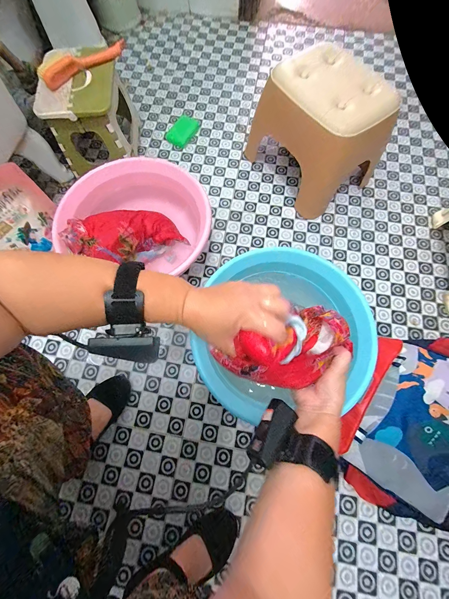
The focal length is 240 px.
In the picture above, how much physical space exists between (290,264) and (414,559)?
2.019 ft

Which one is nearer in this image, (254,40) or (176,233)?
(176,233)

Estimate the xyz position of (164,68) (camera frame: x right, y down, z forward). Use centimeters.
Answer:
(-22.6, -86.7, 89.8)

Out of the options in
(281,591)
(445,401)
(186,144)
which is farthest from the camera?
(186,144)

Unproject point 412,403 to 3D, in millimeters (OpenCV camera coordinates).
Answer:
(347, 191, 440)

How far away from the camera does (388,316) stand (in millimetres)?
601

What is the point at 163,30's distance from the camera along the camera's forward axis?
98.2 centimetres

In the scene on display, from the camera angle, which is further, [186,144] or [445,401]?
[186,144]

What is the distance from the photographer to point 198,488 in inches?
19.63

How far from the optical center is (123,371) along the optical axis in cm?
56.4

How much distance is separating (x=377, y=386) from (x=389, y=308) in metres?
0.239

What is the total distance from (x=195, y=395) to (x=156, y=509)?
0.742 ft

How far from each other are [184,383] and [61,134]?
695 millimetres

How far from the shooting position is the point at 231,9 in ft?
3.173

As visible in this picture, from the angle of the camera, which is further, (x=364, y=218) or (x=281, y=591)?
(x=364, y=218)

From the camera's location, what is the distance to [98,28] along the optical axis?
97.1cm

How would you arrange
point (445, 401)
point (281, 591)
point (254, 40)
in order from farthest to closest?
point (254, 40), point (445, 401), point (281, 591)

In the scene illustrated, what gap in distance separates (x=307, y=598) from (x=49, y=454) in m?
0.306

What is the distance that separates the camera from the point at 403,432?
439mm

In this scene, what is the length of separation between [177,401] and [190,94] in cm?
101.2

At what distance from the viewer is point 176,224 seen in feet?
2.197

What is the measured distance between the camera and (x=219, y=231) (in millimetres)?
678

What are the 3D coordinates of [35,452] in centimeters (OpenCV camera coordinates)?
(-21.0, 17.0, 26.7)
